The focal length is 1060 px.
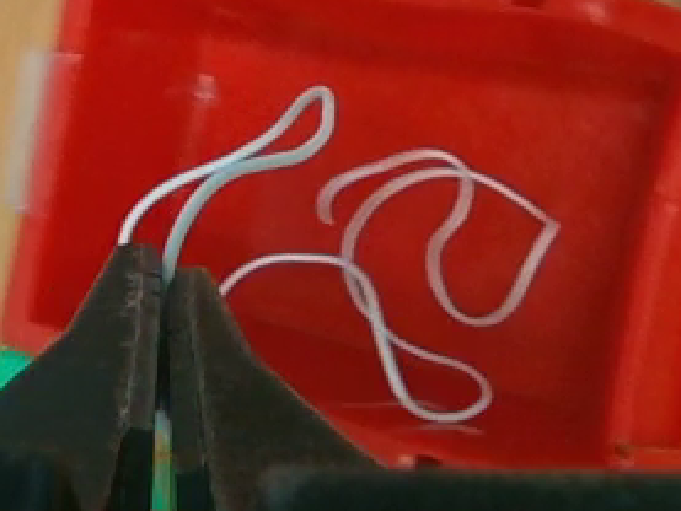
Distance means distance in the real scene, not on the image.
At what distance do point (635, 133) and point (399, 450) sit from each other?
4.62 inches

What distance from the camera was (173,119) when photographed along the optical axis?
33.6cm

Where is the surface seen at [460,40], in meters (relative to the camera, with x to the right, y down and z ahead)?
(0.031, -0.058, 0.290)

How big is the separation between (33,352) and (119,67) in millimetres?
84

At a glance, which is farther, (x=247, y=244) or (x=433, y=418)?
(x=247, y=244)

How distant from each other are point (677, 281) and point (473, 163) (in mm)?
73

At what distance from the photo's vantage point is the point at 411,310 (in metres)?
0.335

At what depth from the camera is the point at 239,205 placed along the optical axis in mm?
348

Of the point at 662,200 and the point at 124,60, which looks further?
the point at 124,60

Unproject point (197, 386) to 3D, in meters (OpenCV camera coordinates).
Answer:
(-0.013, 0.012, 0.096)

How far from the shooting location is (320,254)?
13.43 inches

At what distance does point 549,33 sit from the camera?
26.2 centimetres

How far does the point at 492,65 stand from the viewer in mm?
314

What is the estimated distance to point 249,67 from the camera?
0.344 m

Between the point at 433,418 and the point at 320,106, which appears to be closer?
the point at 433,418

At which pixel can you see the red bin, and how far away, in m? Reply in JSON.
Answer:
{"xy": [389, 1], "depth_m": 0.257}

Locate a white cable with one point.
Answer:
(266,143)

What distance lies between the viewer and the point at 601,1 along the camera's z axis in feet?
0.798

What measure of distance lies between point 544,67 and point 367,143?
59mm
